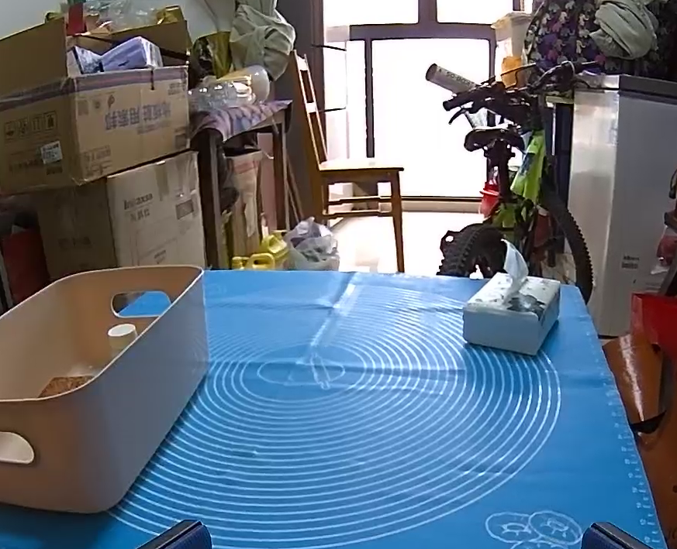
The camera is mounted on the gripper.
From the viewpoint of this photo, the surface at (488,494) is 0.401m away.
Looking at the surface at (519,212) and the surface at (136,443), the camera sits closer to the surface at (136,443).
Relative to the camera, the surface at (297,12) sits at a depth of 2.452m.
The depth gap between the surface at (91,482) and the farther surface at (382,56) is 2.874m.
Measured from the camera, the surface at (583,490) is 0.394m away.
The vector from the surface at (91,482) to the surface at (382,56) has a length of 3.249m.
As the crow flies, the surface at (297,12) to the surface at (488,494) is 2.490m.
